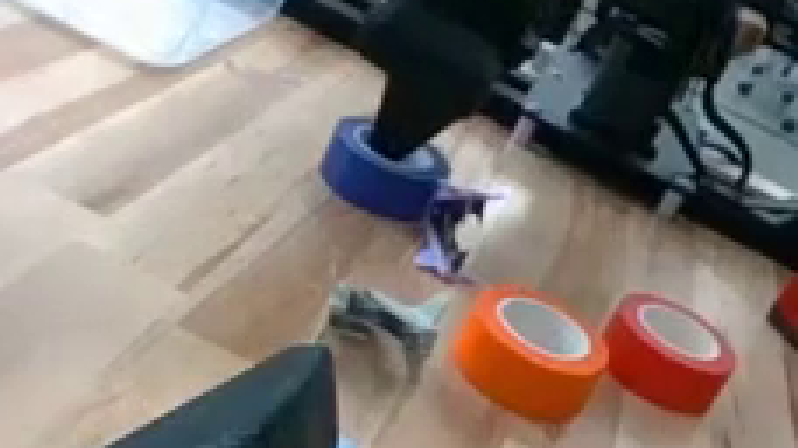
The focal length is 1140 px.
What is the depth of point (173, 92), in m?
0.577
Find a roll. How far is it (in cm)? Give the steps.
Pixel: (526, 351)
Edge pixels: (464, 322), (595, 388)
Size in the image = √((595 − 464)² + (388 − 322)²) = 147 px
Real size ≈ 6.0 cm
Depth = focal length × real size ÷ size in the image = 1140 × 6.0 ÷ 147 = 46.5 cm
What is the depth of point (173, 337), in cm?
40.1
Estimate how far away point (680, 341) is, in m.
0.531
